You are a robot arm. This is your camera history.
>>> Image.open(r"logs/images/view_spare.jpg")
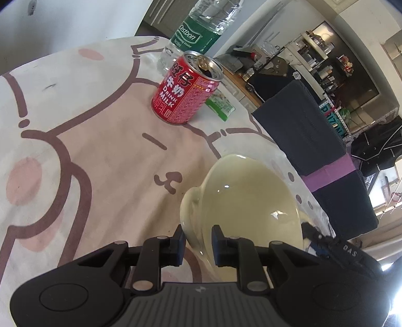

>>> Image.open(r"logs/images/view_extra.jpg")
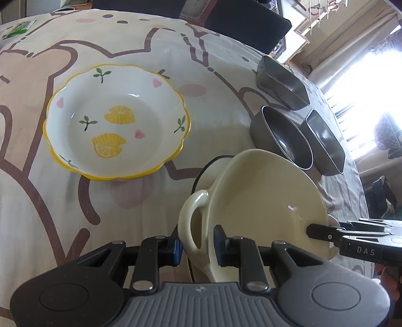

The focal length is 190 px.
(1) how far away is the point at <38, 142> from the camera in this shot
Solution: around 157 mm
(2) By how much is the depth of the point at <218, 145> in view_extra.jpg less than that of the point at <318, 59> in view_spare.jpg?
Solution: 1109 mm
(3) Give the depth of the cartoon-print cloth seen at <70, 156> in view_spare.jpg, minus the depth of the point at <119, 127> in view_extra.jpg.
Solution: -32 mm
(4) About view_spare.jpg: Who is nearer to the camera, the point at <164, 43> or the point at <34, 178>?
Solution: the point at <34, 178>
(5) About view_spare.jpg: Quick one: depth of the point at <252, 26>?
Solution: around 1569 mm
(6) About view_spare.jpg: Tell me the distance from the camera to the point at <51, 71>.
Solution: around 190 mm
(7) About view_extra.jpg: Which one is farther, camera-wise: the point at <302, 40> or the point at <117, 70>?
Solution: the point at <302, 40>
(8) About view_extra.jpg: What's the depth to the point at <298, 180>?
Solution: around 203 mm
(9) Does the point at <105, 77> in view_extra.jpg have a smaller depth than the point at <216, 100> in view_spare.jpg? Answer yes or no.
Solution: yes
